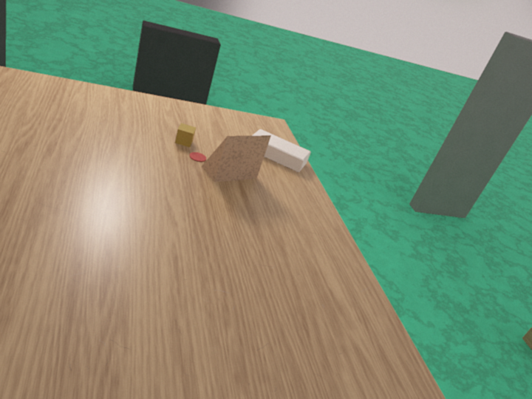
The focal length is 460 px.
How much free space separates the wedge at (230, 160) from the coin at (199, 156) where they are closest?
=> 1 cm.
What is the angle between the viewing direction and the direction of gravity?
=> 59°.
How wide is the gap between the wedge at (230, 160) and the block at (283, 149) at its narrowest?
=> 5 cm.
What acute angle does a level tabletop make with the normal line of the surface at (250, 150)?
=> 0°.
